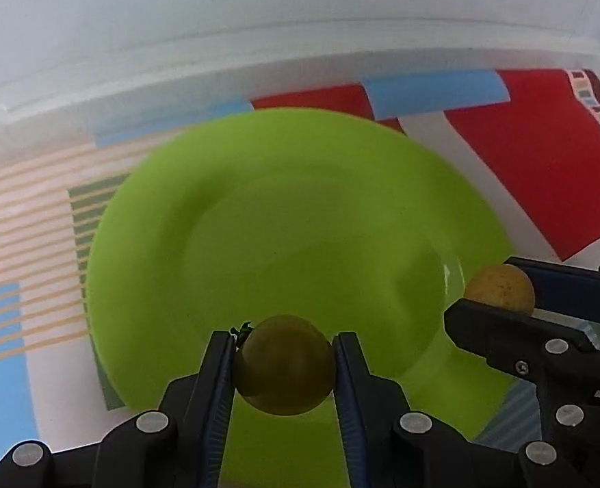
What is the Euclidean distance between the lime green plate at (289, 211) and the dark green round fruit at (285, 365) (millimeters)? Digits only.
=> 138
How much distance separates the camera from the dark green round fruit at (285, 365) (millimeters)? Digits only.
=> 102
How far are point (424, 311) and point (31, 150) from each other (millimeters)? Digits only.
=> 252
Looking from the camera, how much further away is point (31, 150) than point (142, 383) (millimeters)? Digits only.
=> 67
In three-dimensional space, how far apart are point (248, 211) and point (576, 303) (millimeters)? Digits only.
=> 168
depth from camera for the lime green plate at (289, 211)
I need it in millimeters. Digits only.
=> 231
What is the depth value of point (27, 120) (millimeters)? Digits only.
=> 210
